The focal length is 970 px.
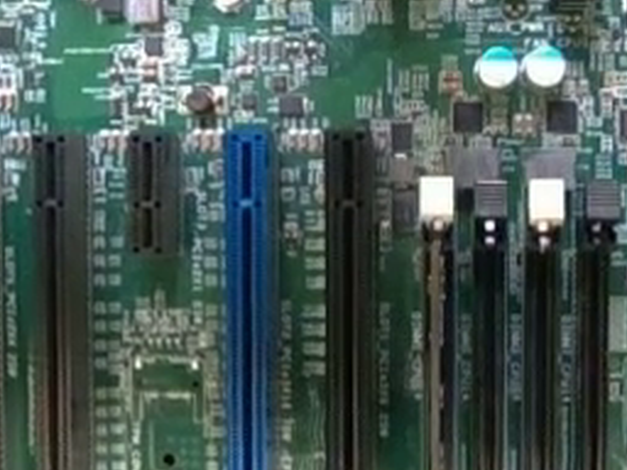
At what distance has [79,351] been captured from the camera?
20.8cm

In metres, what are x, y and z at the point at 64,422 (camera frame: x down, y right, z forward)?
(0.039, -0.052, 0.205)

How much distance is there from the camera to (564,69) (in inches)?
7.59

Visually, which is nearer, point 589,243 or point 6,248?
point 589,243

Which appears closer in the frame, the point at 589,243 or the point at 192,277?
the point at 589,243

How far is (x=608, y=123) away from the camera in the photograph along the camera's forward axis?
0.631ft

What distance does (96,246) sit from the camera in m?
0.211

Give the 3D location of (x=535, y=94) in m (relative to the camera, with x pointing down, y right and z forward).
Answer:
(-0.029, 0.045, 0.194)

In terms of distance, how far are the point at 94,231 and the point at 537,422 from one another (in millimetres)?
101

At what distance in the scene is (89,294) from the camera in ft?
0.690

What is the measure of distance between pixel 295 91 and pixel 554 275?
6.5 cm

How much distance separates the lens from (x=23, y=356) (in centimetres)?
21.4

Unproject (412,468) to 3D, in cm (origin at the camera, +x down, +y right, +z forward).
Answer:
(4.9, 2.1, 20.2)

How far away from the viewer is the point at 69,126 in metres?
0.210

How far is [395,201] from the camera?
199 millimetres

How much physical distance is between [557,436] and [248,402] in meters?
0.063

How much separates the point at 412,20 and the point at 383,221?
0.042 m

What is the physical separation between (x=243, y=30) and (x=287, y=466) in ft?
0.304

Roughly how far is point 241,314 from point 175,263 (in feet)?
0.072

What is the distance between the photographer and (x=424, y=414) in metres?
0.194
